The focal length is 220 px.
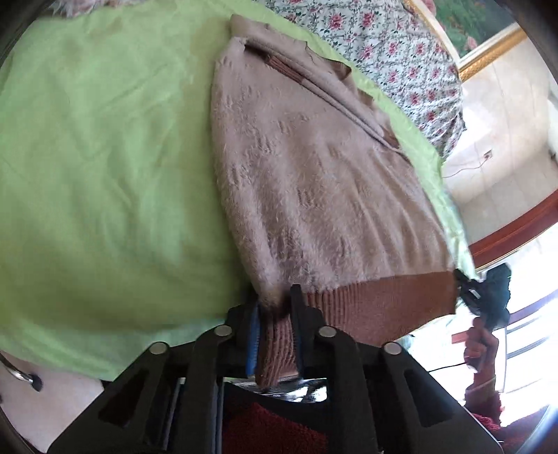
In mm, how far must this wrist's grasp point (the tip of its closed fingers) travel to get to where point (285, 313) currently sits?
22

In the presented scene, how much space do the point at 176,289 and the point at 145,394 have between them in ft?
0.186

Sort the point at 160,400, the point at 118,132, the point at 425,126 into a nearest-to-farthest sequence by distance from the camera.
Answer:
the point at 160,400 → the point at 118,132 → the point at 425,126

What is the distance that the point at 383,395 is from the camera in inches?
1.97

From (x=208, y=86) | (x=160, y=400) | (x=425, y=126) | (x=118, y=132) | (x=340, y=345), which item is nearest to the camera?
(x=160, y=400)

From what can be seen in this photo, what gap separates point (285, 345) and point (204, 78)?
234 millimetres

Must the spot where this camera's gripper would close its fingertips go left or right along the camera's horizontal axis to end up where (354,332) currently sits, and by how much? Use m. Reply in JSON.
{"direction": "right", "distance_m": 0.059}

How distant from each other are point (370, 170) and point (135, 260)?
27.5 cm

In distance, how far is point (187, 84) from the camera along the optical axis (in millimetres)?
146

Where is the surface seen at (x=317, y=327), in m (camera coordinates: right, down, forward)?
(0.018, 0.038, 0.081)

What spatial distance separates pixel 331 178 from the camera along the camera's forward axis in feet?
0.603

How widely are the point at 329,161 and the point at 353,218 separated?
2.48 inches

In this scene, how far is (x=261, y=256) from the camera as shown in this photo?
11.4 centimetres

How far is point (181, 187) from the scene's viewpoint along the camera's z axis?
112 millimetres

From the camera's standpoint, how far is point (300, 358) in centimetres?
6.9

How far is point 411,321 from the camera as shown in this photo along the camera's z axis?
18.5cm

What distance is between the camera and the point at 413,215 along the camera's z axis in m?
0.284

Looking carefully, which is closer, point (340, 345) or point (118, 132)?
point (340, 345)

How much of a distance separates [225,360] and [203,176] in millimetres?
102

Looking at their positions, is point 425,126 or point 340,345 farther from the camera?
point 425,126

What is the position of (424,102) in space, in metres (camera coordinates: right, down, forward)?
(0.598, -0.529, 0.577)

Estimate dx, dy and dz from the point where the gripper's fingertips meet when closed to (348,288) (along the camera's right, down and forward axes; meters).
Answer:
(0.053, 0.004, 0.014)

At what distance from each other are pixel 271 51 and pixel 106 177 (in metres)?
0.289

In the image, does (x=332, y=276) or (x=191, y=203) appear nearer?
(x=191, y=203)

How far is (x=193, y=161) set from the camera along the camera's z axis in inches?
4.79

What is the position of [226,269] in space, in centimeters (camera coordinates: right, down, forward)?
(-2.6, 1.8, 11.1)

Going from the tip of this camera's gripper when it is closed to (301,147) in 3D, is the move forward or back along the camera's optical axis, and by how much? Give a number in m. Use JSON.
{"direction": "forward", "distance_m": 0.050}
